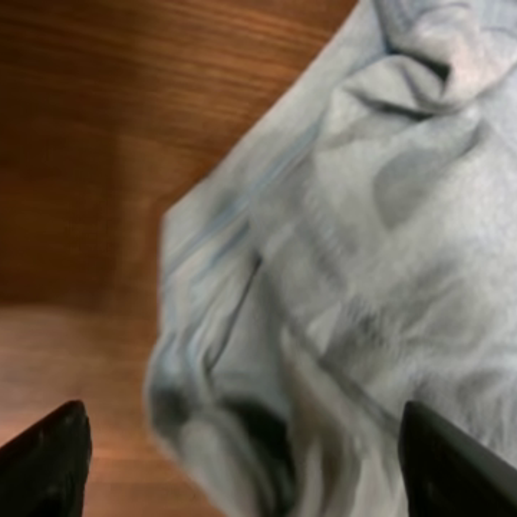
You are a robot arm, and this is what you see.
Q1. how far do the fingers have to go forward to get to the fabric at (435, 244)
A1. 6.7 centimeters.

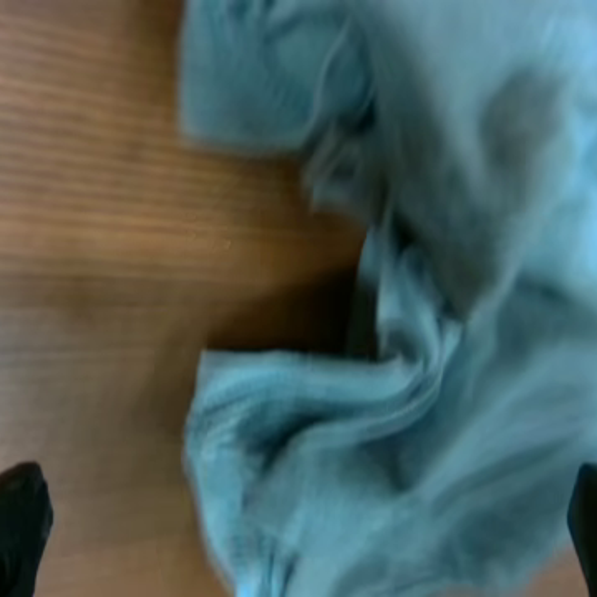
Q2. how far do the fingers have to go forward to get to the fabric at (587, 179)
A2. 7.3 centimeters.

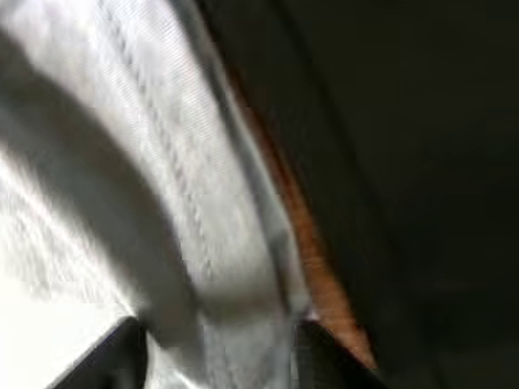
Q3. how far do the fingers have to go forward to get to the fabric at (37, 199)
A3. 2.0 centimeters.

